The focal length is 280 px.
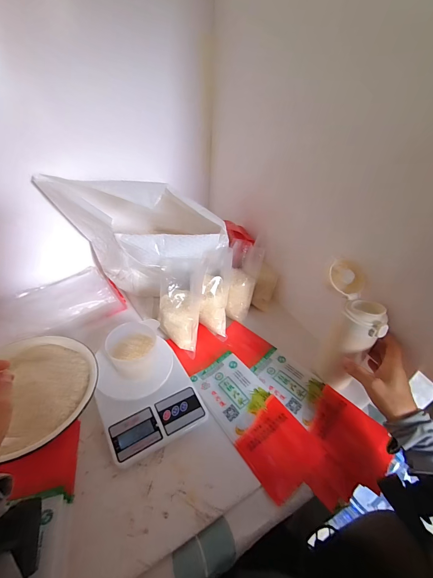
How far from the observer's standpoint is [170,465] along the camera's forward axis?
0.416m

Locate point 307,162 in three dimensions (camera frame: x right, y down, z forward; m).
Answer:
(0.191, -0.266, 0.591)

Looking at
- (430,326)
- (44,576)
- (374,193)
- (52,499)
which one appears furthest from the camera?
(374,193)

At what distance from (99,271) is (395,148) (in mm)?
646

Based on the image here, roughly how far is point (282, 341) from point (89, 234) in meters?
0.500

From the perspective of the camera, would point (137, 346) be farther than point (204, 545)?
Yes

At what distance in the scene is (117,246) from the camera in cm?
56.7

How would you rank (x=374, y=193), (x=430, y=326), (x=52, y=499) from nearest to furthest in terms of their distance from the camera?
(x=52, y=499)
(x=430, y=326)
(x=374, y=193)

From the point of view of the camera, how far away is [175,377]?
49.9cm

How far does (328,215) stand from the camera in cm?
56.1

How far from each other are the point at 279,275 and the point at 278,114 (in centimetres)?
36.1

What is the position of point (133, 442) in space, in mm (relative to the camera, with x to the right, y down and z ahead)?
(-125, 230, 425)

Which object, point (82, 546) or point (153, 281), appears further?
point (153, 281)

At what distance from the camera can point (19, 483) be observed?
0.357m

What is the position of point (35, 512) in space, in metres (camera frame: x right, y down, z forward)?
(-0.212, 0.262, 0.331)

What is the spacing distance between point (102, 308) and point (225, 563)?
475 millimetres

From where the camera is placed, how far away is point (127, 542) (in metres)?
0.347

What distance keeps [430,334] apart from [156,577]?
0.485 m

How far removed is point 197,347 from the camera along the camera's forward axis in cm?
58.1

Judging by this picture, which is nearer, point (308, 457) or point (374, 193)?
point (308, 457)

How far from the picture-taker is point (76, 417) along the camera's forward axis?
1.328 ft

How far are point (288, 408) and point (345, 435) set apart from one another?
9.4cm

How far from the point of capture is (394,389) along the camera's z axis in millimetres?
381
